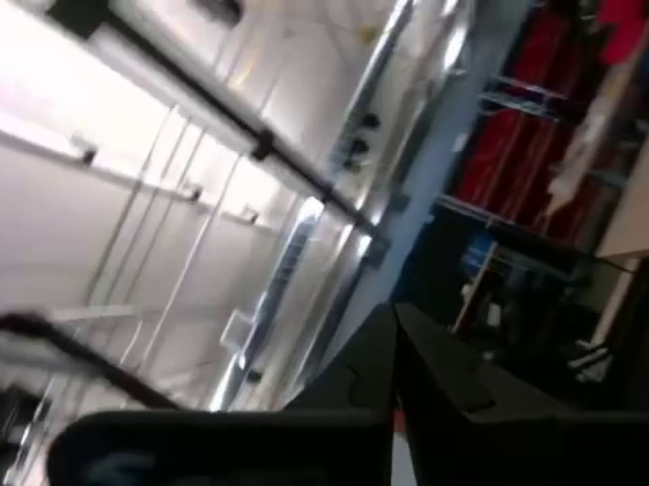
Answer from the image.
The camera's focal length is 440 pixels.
Q: depth of point [646, 50]
A: Looks like 2.30 metres.
Q: From where the camera sits, does point [560, 95] lie nearer than point [446, 93]?
A: yes
Q: Estimate how far point [588, 236] lies from point [560, 95] in the physical scene.
A: Approximately 1.47 metres.
Q: Give the depth of point [642, 200] relative to the camera.
A: About 0.40 metres.
Q: camera to point [588, 236] longer than camera to point [605, 170]?
A: yes
